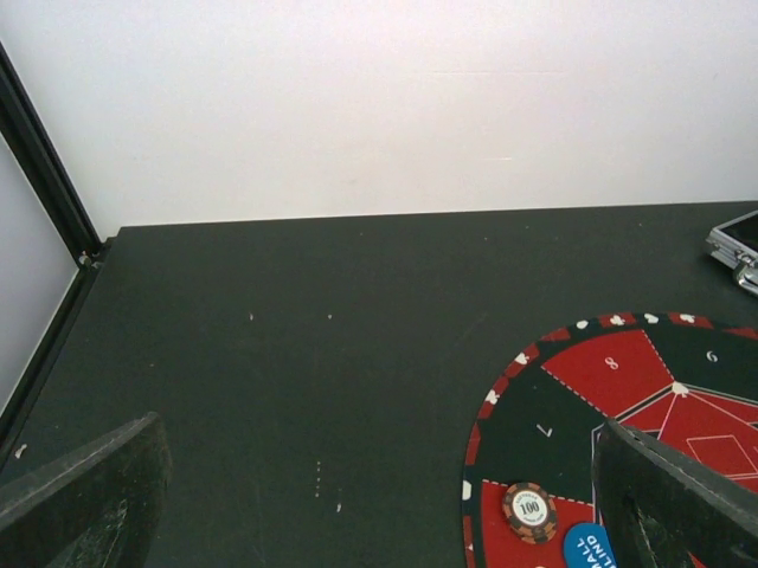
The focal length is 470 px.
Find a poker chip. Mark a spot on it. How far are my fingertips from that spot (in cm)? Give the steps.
Where the fingertips would meet: pixel (383, 447), depth ≈ 9.6 cm
Poker chip: pixel (530, 511), depth ≈ 35.2 cm
Forward = object depth − fingertip depth = 35.2 − 9.6 = 25.6 cm
Right of the fingertips ≈ 11.3 cm
Down from the fingertips ≈ 13.8 cm
Straight-line distance = √(forward² + right² + down²) = √(25.6² + 11.3² + 13.8²) = 31.2 cm
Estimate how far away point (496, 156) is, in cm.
60.6
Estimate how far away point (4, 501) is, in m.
0.062
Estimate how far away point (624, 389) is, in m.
0.445
